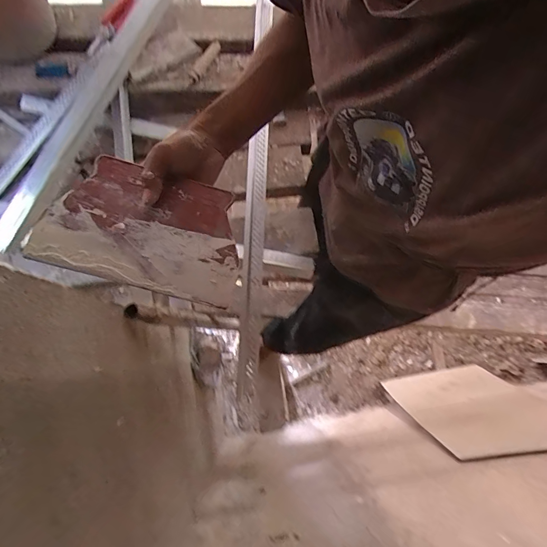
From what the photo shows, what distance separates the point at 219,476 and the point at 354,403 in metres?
1.295

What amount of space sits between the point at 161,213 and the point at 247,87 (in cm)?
19.7

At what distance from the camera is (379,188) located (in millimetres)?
334

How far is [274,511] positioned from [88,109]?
1196 mm

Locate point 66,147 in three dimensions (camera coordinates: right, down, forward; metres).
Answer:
(-0.386, -0.236, 0.645)

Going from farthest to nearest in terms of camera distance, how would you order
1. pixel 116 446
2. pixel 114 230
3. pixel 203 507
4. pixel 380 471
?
pixel 380 471, pixel 203 507, pixel 116 446, pixel 114 230

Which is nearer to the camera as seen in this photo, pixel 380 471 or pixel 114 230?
pixel 114 230

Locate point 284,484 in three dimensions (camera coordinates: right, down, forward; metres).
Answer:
(0.043, 0.799, 1.309)

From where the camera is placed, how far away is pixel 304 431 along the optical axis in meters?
2.118

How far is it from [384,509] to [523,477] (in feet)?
1.439

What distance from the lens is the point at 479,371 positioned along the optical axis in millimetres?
2322

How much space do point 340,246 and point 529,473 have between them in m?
1.060

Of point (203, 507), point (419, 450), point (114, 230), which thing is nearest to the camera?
point (114, 230)

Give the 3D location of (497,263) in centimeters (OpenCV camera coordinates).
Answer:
(20.7, -1.0, 31.9)

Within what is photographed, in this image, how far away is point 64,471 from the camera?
450mm

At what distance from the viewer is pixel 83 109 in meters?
0.661

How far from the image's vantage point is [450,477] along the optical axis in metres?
1.117

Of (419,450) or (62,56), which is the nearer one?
(62,56)

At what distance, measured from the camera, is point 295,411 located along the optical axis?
2.413 meters

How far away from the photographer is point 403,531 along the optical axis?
855 mm

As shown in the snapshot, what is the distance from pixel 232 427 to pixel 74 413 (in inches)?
77.12

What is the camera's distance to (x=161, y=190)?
393mm

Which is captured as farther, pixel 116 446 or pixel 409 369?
pixel 409 369
